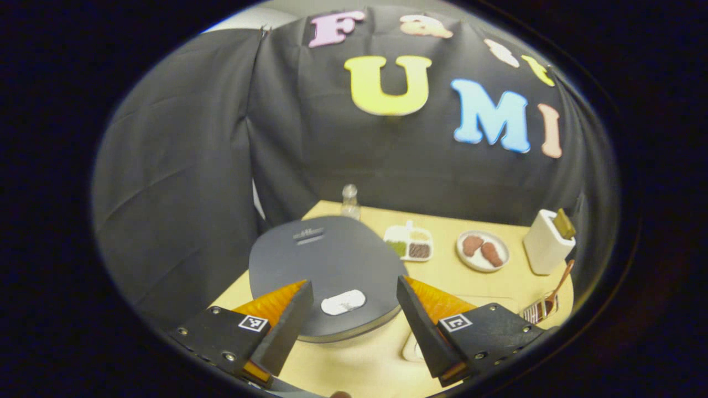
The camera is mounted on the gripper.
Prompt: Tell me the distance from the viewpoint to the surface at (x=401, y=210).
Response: 78 cm.

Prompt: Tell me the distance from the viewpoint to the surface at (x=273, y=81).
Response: 58 cm.

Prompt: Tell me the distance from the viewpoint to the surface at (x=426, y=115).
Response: 55 cm.

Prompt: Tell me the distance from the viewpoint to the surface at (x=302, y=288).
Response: 12 cm.

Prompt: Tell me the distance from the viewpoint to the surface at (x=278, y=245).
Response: 27 cm.

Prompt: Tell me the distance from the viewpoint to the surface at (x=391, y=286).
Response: 21 cm.

